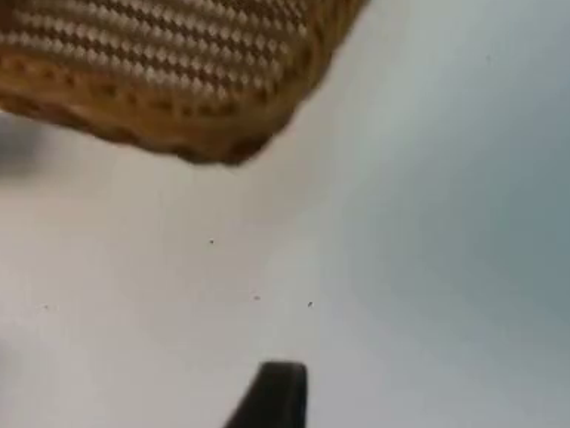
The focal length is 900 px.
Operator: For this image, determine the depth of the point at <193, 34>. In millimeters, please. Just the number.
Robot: 385
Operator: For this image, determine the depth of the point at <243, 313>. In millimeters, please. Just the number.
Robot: 457
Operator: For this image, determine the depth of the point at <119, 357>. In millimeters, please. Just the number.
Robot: 447
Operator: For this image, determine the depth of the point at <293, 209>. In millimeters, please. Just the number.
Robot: 497
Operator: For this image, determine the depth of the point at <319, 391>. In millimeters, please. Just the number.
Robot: 428
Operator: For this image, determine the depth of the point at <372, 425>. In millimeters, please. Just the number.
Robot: 415
